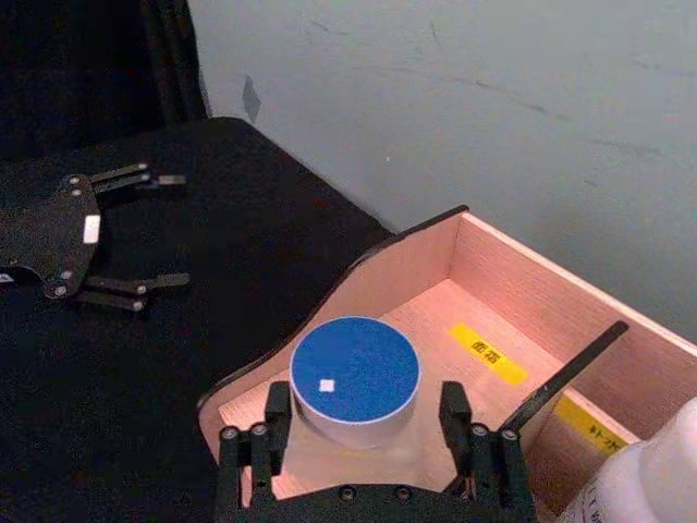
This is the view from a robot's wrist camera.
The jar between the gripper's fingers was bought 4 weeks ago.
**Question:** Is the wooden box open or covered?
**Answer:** The wooden box is open at the top.

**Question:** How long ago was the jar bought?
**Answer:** The jar was bought 4 weeks ago.

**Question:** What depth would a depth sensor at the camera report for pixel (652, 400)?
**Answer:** 20.6 cm

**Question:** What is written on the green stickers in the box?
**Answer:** The stickers are yellow, with dark Asian characters.

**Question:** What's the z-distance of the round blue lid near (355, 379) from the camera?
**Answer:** 15.0 cm

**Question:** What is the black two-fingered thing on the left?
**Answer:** It looks like a robot gripper.

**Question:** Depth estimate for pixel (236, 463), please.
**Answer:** 12.5 cm

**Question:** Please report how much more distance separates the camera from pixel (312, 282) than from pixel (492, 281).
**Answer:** 15.7 cm

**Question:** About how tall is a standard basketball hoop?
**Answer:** A standard basketball hoop's rim is about 3.05 metres (10 feet) high.

